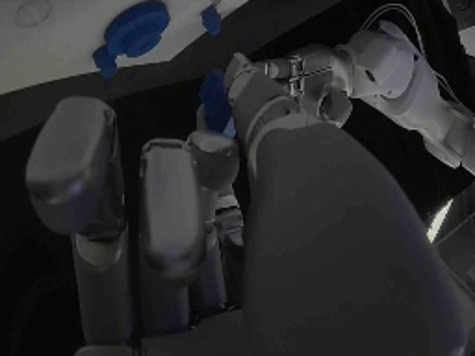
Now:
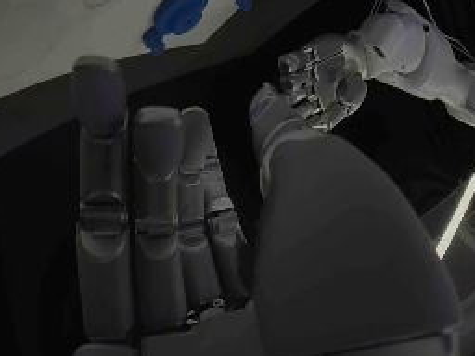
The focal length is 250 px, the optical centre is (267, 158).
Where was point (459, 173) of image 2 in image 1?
[428, 206]
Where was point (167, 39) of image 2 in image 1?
[120, 60]
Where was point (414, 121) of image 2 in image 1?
[386, 154]
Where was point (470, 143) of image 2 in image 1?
[440, 179]
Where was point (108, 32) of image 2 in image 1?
[50, 51]
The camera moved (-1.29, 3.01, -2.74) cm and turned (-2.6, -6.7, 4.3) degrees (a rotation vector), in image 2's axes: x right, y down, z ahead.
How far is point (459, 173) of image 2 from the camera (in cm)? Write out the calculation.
Match in image 1: (428, 206)
Lens distortion: too large to triangulate
Depth ≈ 122.0 cm
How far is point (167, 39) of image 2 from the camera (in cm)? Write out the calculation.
Match in image 1: (120, 60)
Lens distortion: too large to triangulate
Depth ≈ 30.6 cm
